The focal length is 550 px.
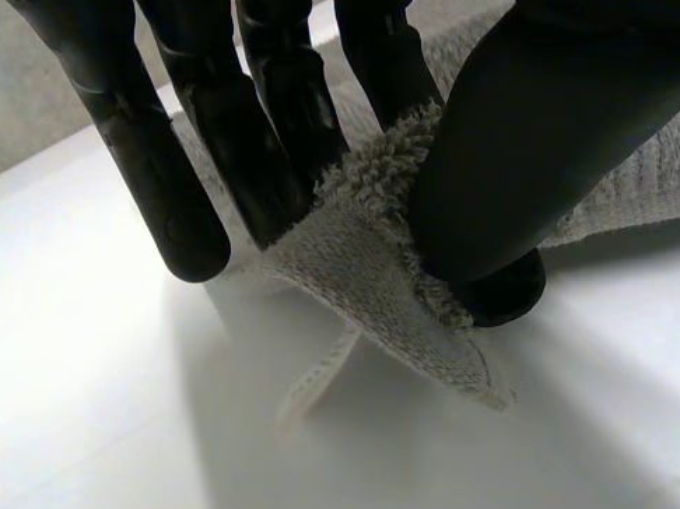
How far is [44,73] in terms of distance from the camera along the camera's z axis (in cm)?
58.2

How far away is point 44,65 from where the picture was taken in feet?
1.900

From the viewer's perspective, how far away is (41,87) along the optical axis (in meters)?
0.587

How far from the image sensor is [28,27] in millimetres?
562

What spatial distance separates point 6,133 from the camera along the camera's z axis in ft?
1.944
